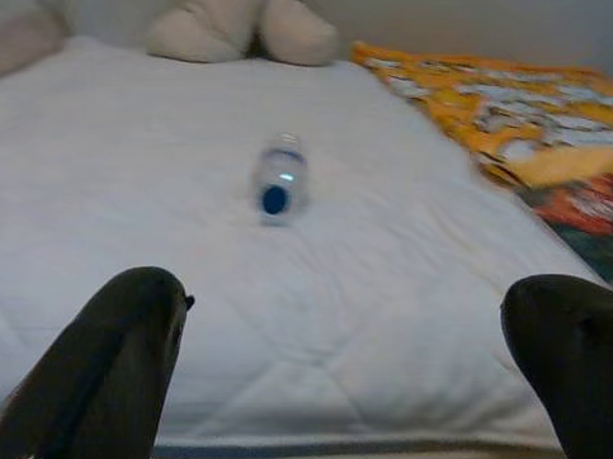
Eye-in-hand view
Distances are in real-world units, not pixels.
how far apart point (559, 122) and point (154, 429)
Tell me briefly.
Straight-line distance, point (559, 122) to point (154, 429): 1.068 m.
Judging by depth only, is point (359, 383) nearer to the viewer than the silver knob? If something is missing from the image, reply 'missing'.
missing
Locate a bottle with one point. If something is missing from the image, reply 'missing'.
(278, 180)
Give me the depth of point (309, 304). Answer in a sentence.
From the lens, point (309, 304) is about 0.439 m away.
